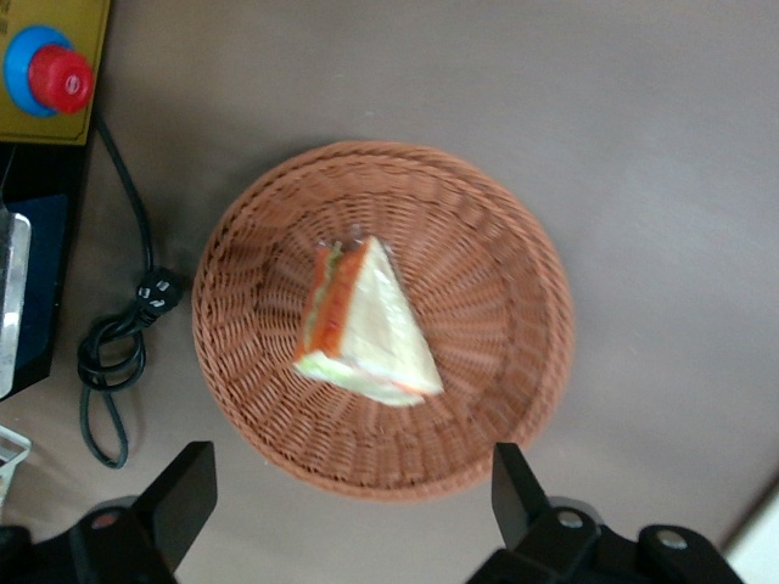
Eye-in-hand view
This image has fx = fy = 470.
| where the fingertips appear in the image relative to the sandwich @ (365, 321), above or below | below |
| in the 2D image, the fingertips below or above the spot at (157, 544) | above |
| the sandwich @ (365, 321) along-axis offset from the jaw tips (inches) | 6.0 |
